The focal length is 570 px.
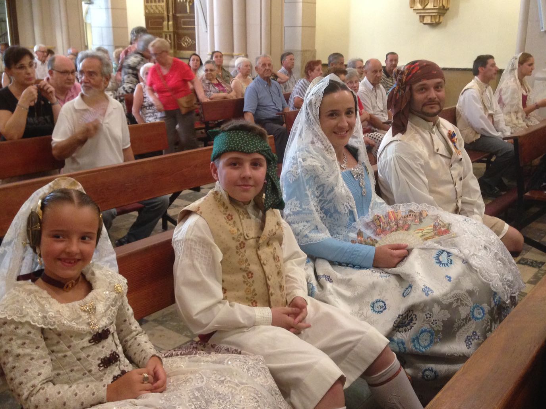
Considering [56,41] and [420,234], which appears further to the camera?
[56,41]

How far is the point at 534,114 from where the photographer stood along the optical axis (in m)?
7.71

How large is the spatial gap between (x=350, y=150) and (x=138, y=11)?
48.7 feet

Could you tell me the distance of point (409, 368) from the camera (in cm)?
235

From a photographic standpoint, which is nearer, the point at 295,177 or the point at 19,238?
the point at 19,238

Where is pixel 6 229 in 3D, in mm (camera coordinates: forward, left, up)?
(2617, 1226, -113)

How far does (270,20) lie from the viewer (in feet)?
32.3

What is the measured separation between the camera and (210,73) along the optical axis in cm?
840

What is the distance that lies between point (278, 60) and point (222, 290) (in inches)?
350

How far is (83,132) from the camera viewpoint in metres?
3.63

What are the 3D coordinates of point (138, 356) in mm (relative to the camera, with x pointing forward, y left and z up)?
(1707, 403, -459)

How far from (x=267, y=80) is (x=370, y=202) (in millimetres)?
4340

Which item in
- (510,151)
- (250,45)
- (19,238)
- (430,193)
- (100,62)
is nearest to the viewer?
(19,238)

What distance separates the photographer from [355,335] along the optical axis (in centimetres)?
199

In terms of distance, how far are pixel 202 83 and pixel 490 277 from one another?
6718 mm

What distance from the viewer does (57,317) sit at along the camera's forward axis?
1.50m

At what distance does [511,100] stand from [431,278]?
5034 millimetres

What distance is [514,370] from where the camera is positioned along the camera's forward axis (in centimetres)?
127

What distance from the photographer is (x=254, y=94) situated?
6.72 metres

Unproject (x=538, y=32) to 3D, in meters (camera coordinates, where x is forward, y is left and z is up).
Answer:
(7.96, -3.75, 2.43)

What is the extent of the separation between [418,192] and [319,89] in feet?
2.59

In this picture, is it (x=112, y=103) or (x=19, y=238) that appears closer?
(x=19, y=238)

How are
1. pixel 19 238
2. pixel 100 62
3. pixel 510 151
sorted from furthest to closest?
pixel 510 151 > pixel 100 62 > pixel 19 238
